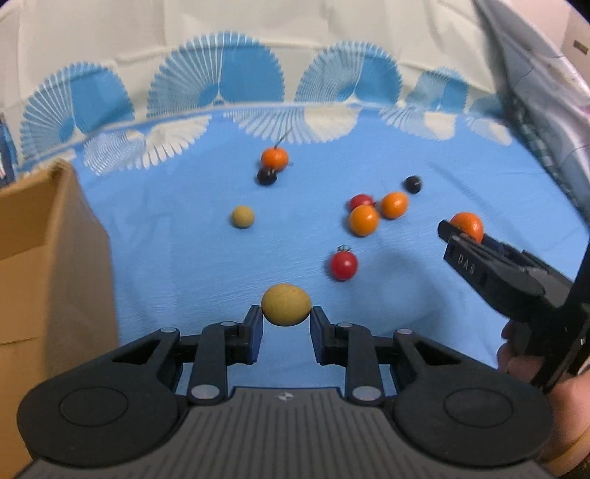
Prompt: Suppose the tan round fruit located at (242,217) were placed in the yellow-brown round fruit located at (285,303)'s spot. Would it appear smaller in the camera image than it does now?
Response: No.

Prompt: If your eyes travel down the frame, which of the yellow-brown round fruit located at (285,303) or the tan round fruit located at (242,217) is the final one they meet?
Response: The yellow-brown round fruit.

Prompt: If you swept your eyes up from the bottom edge of the picture, which of the yellow-brown round fruit located at (285,303) or the tan round fruit located at (242,217) would you come to first?
Response: The yellow-brown round fruit.

Prompt: Comparing closeness to the camera, which of these claims is accurate: the tan round fruit located at (242,217) is nearer or the yellow-brown round fruit located at (285,303) is nearer?
Response: The yellow-brown round fruit is nearer.

